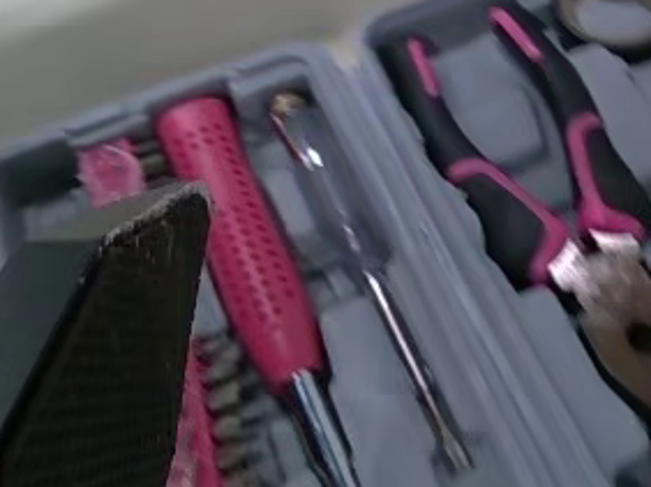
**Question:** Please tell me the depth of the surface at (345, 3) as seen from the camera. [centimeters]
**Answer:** 33.1

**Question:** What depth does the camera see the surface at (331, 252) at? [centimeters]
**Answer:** 27.0

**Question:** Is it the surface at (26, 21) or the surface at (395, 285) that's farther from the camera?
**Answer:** surface at (26, 21)

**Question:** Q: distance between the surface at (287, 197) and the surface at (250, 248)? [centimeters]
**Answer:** 2.4

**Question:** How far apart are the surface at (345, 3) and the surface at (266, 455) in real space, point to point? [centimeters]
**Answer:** 16.9

